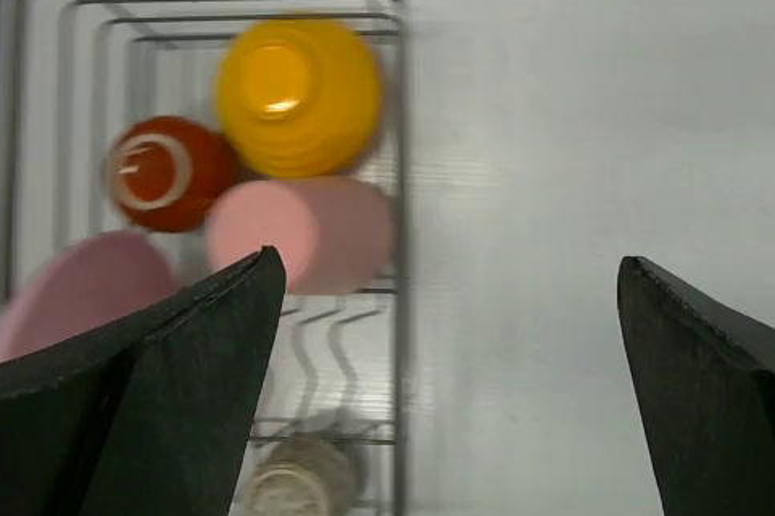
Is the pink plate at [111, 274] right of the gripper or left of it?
left
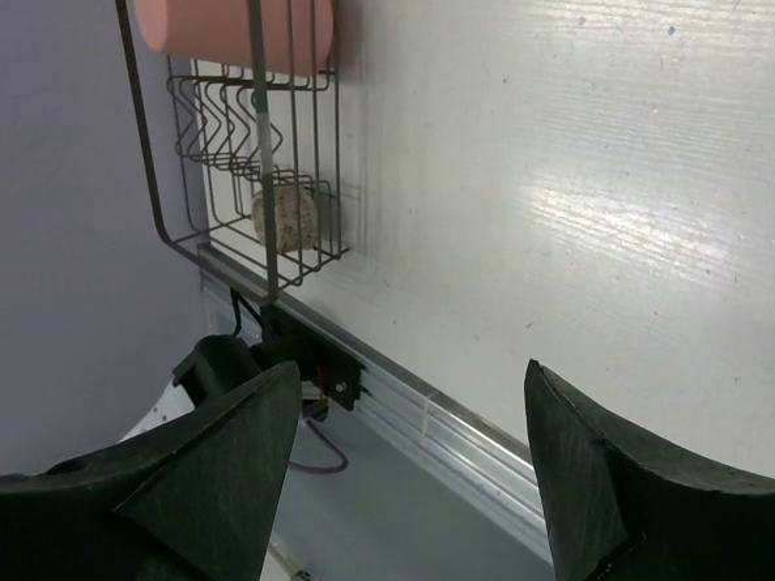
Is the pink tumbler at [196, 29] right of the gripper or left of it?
left
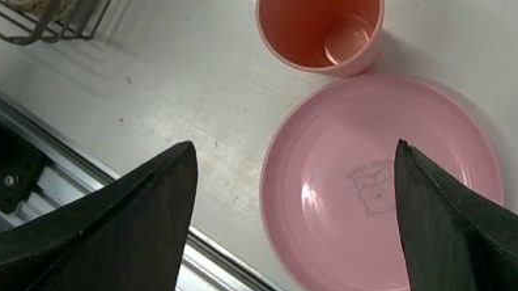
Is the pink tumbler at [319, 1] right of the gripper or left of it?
right
